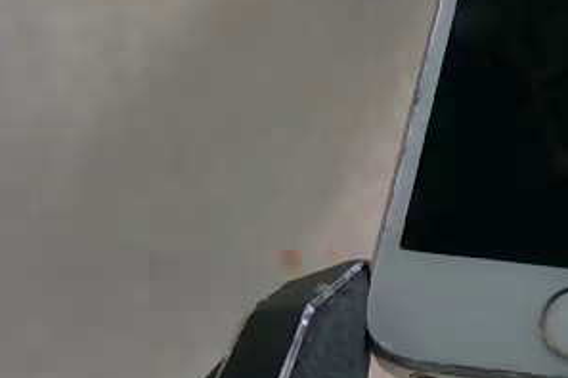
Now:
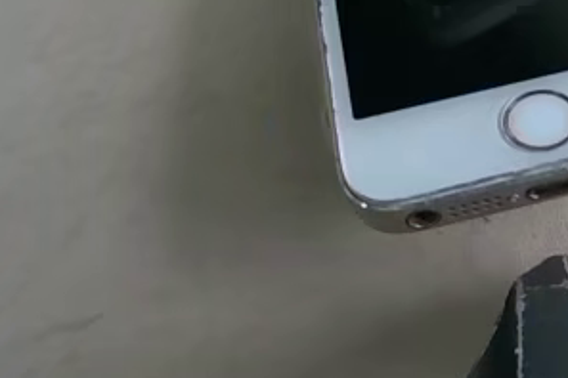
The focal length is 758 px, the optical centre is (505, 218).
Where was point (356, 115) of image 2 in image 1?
moved
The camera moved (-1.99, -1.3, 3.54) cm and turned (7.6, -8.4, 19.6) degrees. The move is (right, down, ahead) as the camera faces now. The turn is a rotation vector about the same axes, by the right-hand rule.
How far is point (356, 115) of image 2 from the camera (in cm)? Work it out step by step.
Match in image 1: it moved, so can't triangulate
Estimated depth ≈ 11.3 cm
